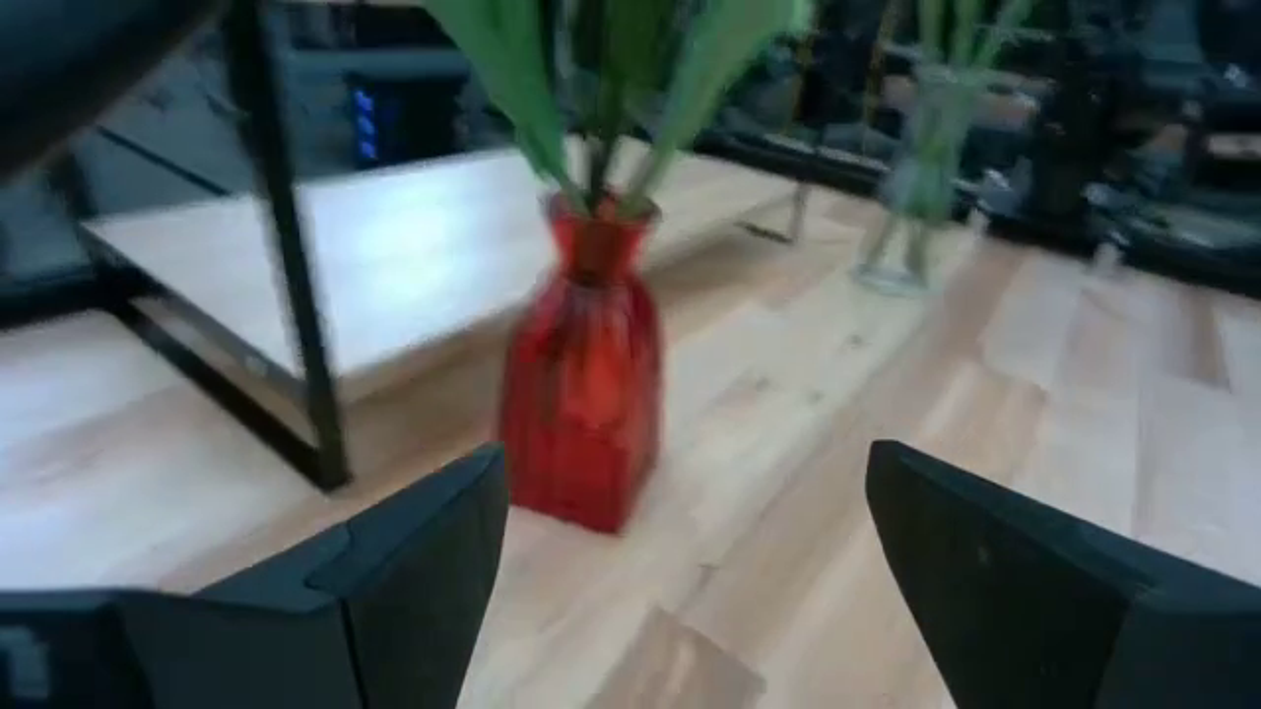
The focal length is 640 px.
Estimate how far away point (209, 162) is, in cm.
294.6
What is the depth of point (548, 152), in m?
0.173
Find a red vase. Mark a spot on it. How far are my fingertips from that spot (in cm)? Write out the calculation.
Where the fingertips would meet: pixel (693, 472), depth ≈ 11.0 cm
Red vase: pixel (580, 406), depth ≈ 20.8 cm
Forward = object depth - fingertip depth = 20.8 - 11.0 = 9.8 cm
Right of the fingertips ≈ -2.8 cm
Down from the fingertips ≈ -0.4 cm
Distance = sqrt(forward^2 + right^2 + down^2) = sqrt(9.8^2 + (-2.8)^2 + (-0.4)^2) = 10.2 cm
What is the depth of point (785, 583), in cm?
21.7
